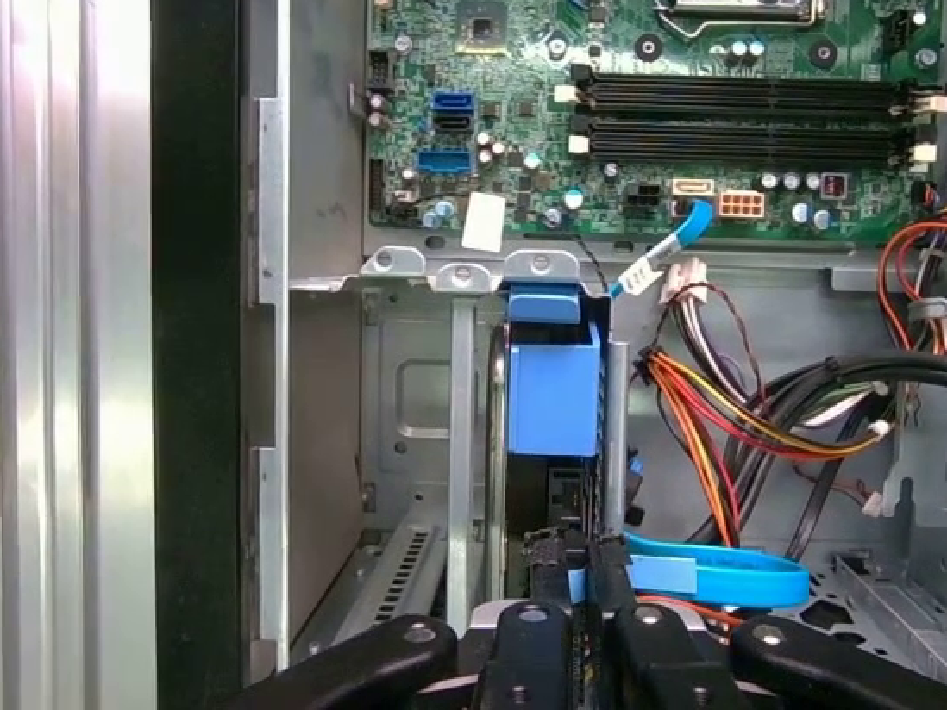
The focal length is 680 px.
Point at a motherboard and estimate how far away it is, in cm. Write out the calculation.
Pixel: (599, 56)
Opposite edges: (369, 52), (938, 64)
Size in the image = sqrt((938 - 369)**2 + (64 - 52)**2) = 569 px
Physical size ~ 24.7 cm
Depth = focal length * physical size / size in the image = 680 * 24.7 / 569 = 29.5 cm
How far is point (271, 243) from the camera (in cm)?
15.0
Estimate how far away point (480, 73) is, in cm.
29.8
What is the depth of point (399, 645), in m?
0.100
